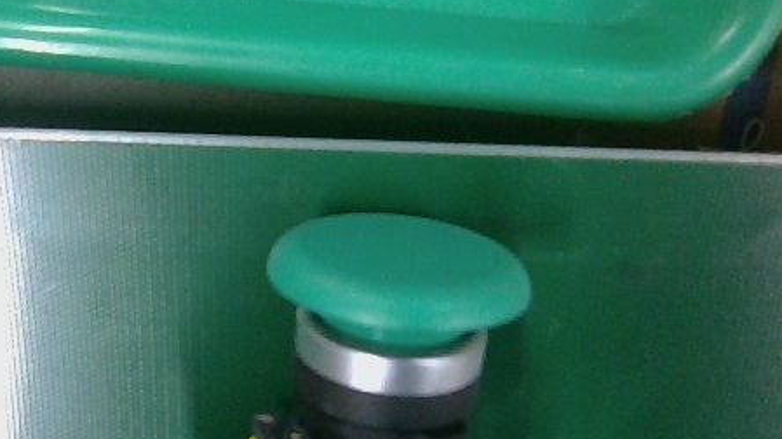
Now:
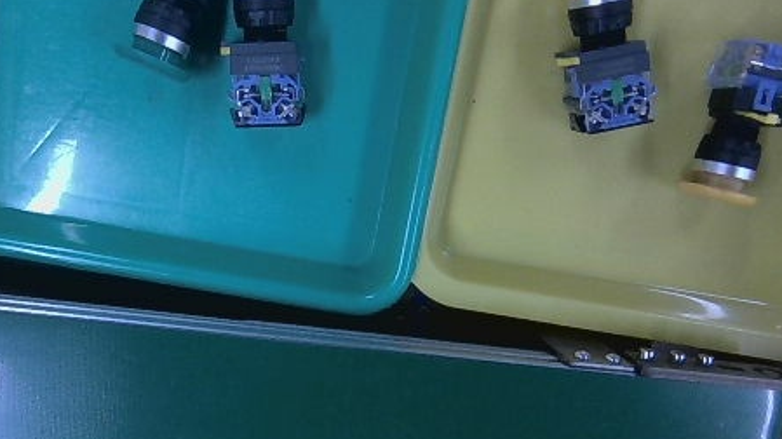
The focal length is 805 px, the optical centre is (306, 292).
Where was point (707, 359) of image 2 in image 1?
out of view
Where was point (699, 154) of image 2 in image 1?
out of view
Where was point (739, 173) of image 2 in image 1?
out of view
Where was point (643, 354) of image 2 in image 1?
out of view
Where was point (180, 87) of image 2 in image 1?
out of view
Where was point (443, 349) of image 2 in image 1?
out of view
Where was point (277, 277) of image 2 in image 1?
[449, 47]
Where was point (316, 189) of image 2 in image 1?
out of view
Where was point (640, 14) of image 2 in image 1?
out of view
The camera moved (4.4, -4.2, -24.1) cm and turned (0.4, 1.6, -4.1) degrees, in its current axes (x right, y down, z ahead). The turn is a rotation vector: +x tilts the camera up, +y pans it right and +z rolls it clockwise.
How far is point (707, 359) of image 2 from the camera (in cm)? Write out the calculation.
In image 1: out of view, so can't triangulate
Depth ≈ 40.1 cm
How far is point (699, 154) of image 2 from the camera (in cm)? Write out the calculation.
In image 1: out of view, so can't triangulate
Depth ≈ 40.4 cm
